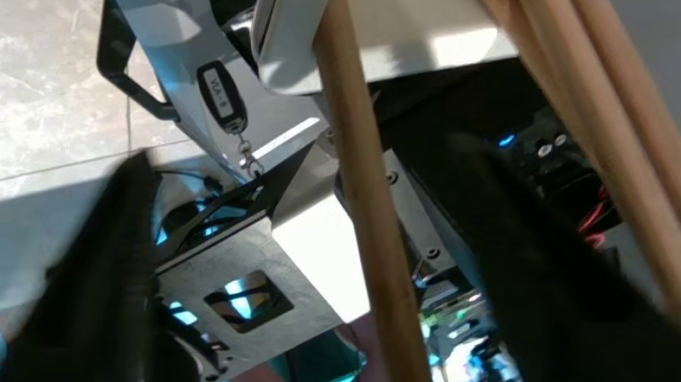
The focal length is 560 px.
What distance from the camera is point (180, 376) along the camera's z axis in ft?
1.368

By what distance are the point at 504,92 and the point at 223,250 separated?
222 millimetres

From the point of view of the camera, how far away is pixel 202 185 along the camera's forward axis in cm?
119.4

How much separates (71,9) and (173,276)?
0.504 meters

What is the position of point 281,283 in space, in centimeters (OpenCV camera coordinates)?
(-4.6, 7.1, 42.5)

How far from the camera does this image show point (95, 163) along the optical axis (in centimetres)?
99.6

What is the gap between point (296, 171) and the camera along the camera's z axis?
0.405 meters

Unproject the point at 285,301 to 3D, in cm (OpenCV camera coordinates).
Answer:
(-4.5, 8.7, 43.8)

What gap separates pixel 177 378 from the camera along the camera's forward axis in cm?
41.6

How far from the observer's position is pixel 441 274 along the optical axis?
467 mm

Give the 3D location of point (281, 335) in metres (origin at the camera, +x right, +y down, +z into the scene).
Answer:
(-0.050, 0.120, 0.462)

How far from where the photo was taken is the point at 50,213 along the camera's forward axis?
1.062 metres

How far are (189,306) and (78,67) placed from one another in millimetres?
546

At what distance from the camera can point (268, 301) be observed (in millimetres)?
435

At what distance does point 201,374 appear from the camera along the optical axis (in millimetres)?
445

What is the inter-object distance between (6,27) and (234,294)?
54.3cm
